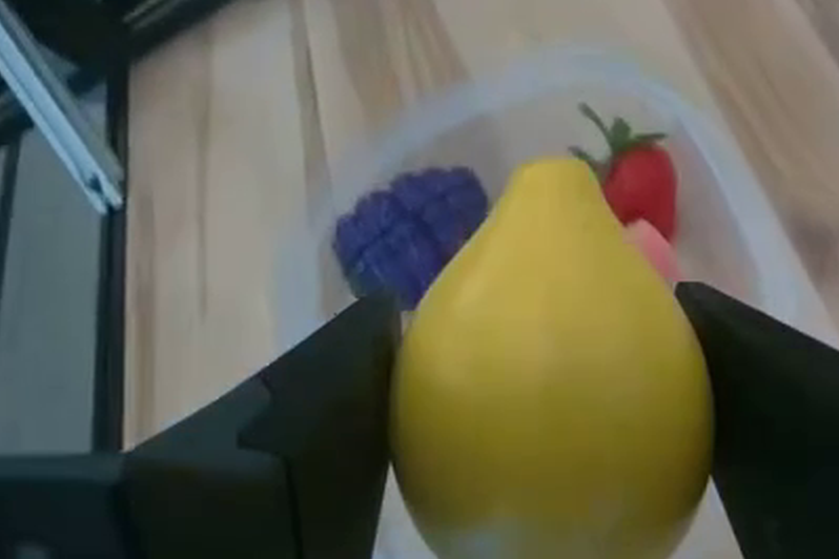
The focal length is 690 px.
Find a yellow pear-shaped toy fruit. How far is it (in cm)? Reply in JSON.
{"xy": [549, 362], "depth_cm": 8.0}
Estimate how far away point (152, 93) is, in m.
0.433
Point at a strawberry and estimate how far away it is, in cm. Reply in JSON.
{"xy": [642, 179], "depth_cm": 23.1}
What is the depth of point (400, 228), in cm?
24.7
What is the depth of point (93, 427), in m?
0.342
